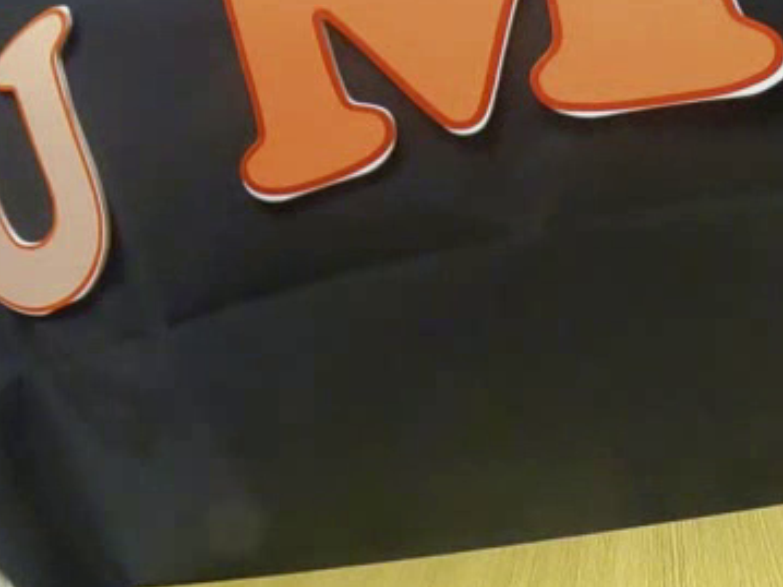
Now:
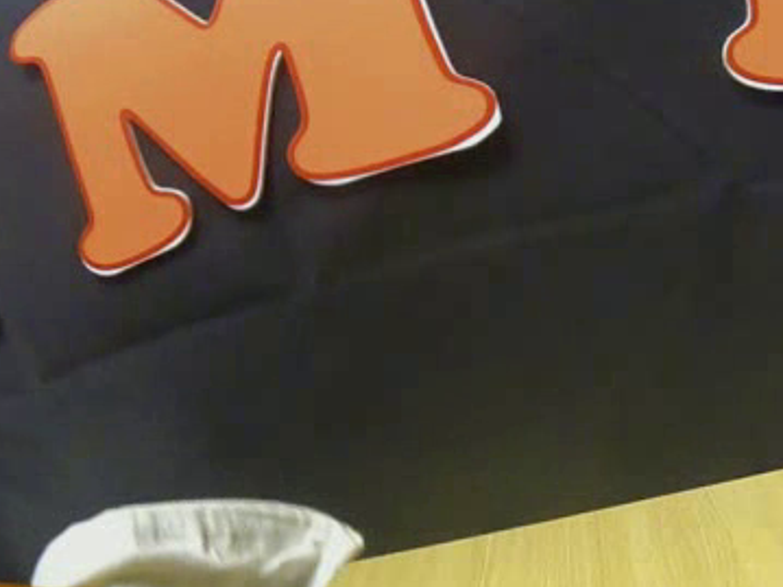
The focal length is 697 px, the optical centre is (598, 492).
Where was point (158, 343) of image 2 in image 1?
[326, 284]
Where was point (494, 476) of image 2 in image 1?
[700, 461]
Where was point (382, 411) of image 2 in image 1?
[591, 380]
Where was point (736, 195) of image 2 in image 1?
out of view
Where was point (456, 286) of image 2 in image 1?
[704, 247]
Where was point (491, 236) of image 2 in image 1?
[753, 196]
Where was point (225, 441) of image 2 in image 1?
[392, 403]
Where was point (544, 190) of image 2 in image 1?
out of view
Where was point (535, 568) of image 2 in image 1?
[740, 563]
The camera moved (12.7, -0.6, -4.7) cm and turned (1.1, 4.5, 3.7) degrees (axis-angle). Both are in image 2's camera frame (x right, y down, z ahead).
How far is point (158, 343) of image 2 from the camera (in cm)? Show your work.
Same point in image 1: (326, 284)
Lens distortion: too large to triangulate
Depth by eye ≈ 49.1 cm
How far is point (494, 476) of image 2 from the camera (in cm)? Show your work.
Same point in image 1: (700, 461)
Lens distortion: small
Corrected for the turn = (700, 461) rotated by (-1.1, -4.5, -3.7) degrees = (643, 470)
Shift in x = 643 − 494 = 149 px
Pixels from centre = 643 − 598 = 45 px
Depth = (focal length × move right − pixels from centre × move ahead) ÷ shift = (697 × 12.7 − 45 × (-4.7)) ÷ 149 = (8851.9 − (-211.5)) ÷ 149 = 9063.4 ÷ 149 = 60.8 cm
